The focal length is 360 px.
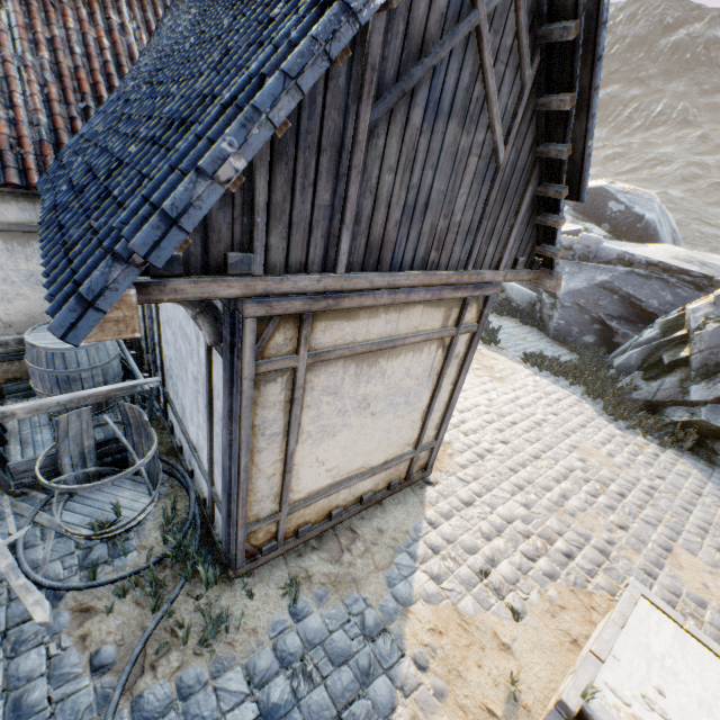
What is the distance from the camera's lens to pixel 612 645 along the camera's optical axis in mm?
3000

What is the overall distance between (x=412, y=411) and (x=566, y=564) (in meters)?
2.77

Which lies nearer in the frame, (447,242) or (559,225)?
(447,242)

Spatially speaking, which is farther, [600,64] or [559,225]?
[559,225]

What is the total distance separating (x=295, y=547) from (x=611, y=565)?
159 inches

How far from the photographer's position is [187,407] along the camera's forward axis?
4.15 m

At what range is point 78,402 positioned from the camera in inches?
159

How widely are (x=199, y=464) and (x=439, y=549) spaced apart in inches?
118

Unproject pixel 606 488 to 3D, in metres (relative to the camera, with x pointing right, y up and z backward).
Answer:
(4.05, -2.11, -5.91)

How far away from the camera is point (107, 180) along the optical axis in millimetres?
2445

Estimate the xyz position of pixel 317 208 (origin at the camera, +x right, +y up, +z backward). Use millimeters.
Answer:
(-277, 992, -2361)

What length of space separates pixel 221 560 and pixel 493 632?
2894 millimetres

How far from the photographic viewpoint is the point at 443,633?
140 inches

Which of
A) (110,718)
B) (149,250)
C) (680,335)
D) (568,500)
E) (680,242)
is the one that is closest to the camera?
(149,250)

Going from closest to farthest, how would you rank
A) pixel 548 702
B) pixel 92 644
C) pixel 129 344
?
pixel 92 644 → pixel 548 702 → pixel 129 344

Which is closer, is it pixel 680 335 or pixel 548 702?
pixel 548 702

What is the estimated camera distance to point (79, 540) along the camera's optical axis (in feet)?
12.1

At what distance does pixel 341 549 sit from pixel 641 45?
10414 centimetres

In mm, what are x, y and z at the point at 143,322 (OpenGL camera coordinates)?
(-3257, 567, -5414)

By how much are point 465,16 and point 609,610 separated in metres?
5.78

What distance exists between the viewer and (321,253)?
2.54 meters

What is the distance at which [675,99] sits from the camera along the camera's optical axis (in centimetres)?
6216

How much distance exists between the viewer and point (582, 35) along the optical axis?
104 inches
